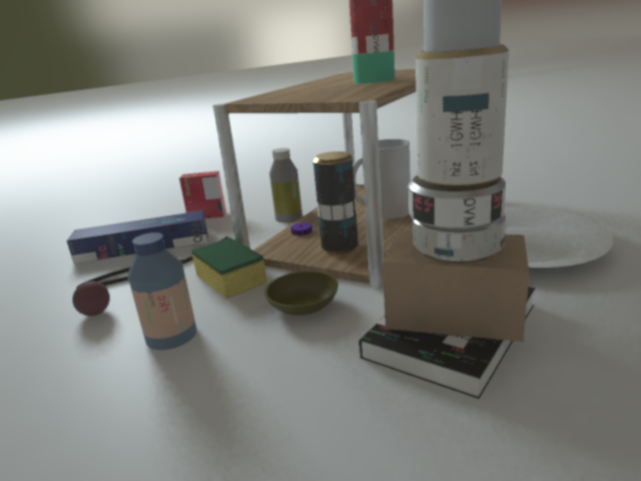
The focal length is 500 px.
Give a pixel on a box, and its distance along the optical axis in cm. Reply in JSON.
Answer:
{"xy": [457, 292], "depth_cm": 45.3}

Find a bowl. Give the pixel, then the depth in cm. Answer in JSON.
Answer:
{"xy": [301, 292], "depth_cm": 61.3}

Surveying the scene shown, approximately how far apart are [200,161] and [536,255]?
3.147ft

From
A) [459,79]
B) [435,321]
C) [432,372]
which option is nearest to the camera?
[459,79]

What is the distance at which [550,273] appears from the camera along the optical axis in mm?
611

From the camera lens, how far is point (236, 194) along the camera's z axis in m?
0.672

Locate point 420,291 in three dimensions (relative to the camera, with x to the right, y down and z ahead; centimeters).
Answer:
(9.3, 4.7, 46.4)

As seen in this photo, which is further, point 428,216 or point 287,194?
point 287,194

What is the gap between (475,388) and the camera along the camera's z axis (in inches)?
16.62

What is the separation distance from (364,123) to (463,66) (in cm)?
16.8

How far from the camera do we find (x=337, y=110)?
55.7 centimetres

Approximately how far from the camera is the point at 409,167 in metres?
0.783

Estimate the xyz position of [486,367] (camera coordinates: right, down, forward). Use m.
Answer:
(0.142, 0.108, 0.426)

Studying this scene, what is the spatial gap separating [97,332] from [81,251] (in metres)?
0.237

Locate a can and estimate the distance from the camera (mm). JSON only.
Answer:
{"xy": [336, 201], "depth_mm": 655}

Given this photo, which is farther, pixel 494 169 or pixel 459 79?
pixel 494 169

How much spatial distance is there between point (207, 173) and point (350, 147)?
273 mm

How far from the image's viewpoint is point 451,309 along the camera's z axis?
46.2cm

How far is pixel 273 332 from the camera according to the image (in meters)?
0.546

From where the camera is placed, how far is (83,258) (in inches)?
30.49

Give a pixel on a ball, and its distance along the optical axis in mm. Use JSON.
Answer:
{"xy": [91, 299], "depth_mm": 594}
